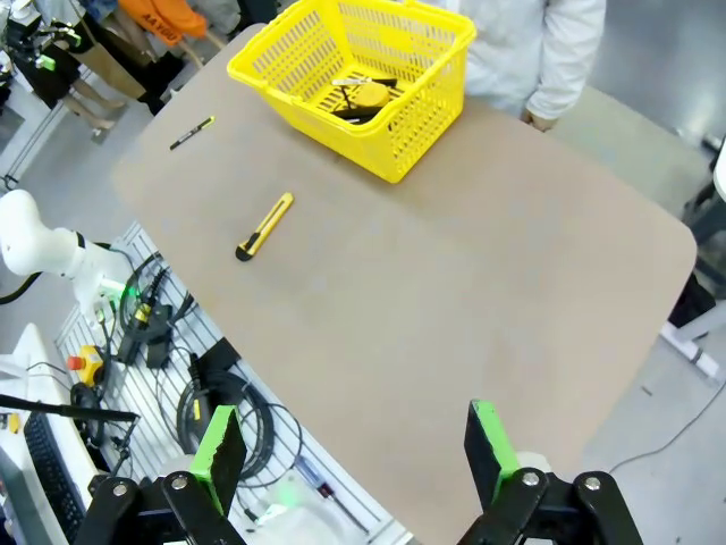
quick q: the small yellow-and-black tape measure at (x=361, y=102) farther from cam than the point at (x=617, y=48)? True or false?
false
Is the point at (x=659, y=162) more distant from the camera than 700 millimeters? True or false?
true
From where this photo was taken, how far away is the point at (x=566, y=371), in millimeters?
484 millimeters
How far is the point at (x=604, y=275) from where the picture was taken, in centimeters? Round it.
49 centimeters
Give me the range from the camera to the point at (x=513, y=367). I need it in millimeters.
519 millimeters
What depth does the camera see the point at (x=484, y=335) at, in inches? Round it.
22 inches
